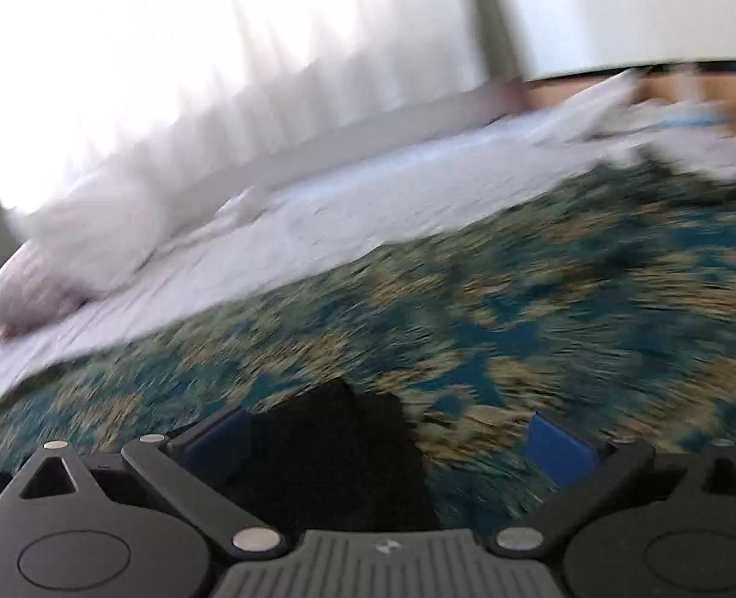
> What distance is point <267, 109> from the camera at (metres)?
Its depth is about 1.53 m.
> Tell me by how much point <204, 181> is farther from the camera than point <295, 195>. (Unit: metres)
That's about 0.25 m.
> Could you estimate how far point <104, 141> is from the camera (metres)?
Somewhere near 1.51 m.
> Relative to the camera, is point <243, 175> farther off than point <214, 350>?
yes
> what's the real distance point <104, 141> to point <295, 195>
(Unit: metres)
Around 0.90 m, point to point.
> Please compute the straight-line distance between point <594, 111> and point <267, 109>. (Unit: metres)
They're about 1.15 m apart.
